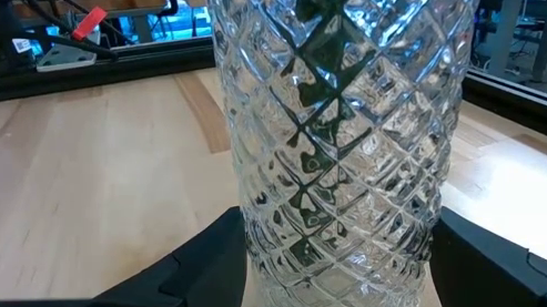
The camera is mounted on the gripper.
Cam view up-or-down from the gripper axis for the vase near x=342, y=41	Up.
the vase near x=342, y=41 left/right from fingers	Left 5 mm.
